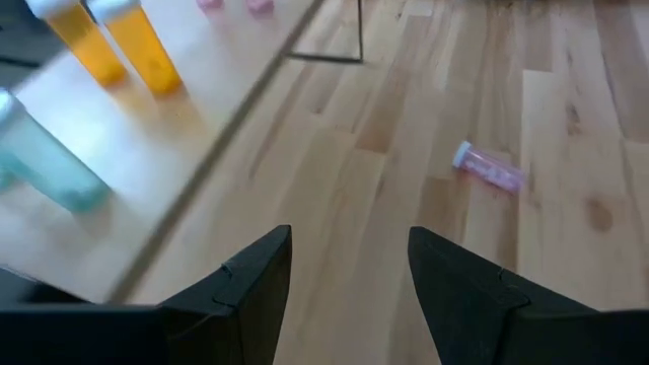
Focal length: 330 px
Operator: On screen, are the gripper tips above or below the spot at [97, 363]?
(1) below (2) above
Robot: (2)
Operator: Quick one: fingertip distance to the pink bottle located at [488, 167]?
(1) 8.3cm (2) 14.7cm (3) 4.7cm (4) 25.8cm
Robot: (4)
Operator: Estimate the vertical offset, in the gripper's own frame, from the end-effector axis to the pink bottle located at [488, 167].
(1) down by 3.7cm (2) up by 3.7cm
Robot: (1)
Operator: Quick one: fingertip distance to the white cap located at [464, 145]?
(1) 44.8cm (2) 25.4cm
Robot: (2)
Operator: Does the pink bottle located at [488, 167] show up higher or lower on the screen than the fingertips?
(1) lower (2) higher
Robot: (2)
